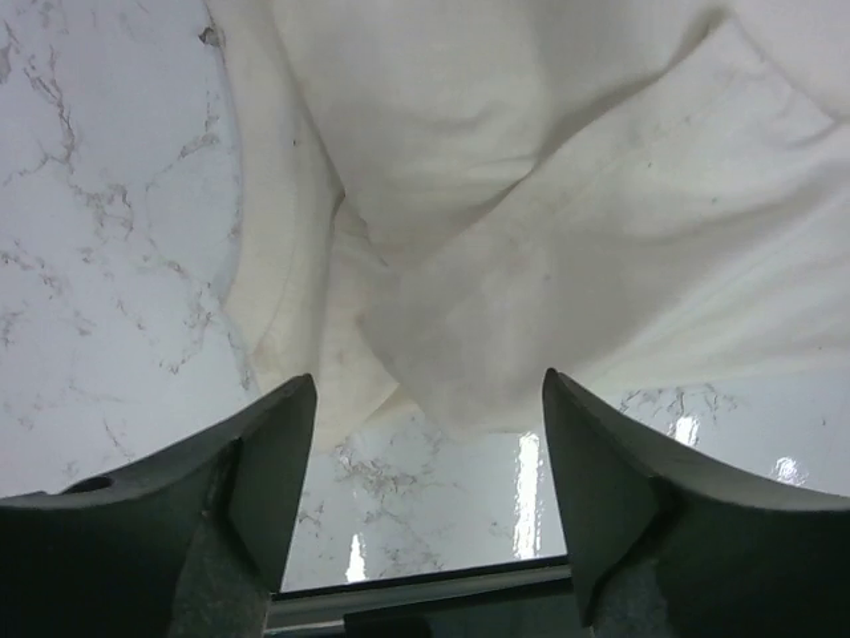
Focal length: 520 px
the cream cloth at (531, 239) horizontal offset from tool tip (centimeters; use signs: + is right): 4.5
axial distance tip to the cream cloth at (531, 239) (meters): 0.089
